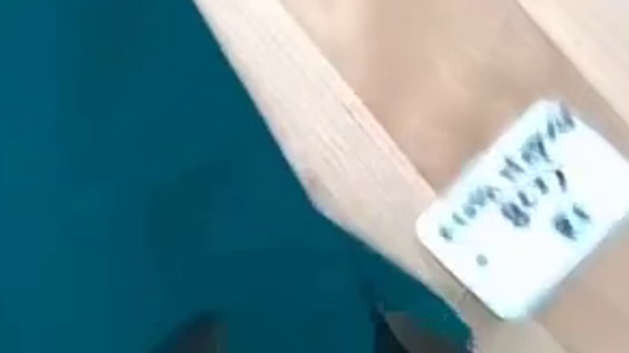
What's the camera depth reading for the point at x=339, y=171, in centimeters?
=> Approx. 19.8 cm.
does the camera sit more than 8 cm from the point at x=552, y=117
True or false?
=> True.
Find the real distance, not the image one, between the point at x=550, y=117 and the point at x=582, y=22. In centimeters, please.
=> Approx. 2.6 cm.
dist the point at x=339, y=171 to the point at x=552, y=117, in centimeters?
=> Approx. 5.7 cm.
How far back from the lens is the point at x=582, y=22, in centimeters?
=> Approx. 19.0 cm.
